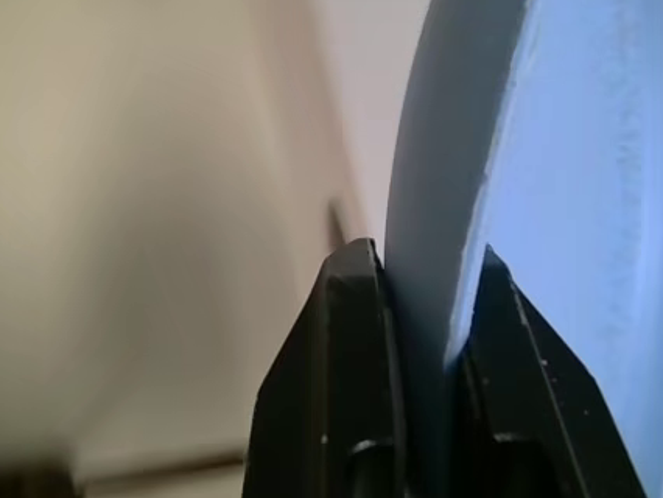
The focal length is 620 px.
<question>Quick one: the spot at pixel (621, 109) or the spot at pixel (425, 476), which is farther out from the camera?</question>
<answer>the spot at pixel (621, 109)</answer>
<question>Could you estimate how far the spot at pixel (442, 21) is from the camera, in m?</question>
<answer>0.075 metres</answer>
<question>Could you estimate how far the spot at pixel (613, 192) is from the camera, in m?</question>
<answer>0.194 metres</answer>
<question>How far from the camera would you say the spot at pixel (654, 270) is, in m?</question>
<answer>0.223 metres</answer>
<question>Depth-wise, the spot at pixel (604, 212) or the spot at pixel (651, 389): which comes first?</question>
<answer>the spot at pixel (604, 212)</answer>
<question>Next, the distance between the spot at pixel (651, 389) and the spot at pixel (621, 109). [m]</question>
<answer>0.116 metres</answer>
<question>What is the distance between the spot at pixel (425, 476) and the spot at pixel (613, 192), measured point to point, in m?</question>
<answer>0.155 metres</answer>
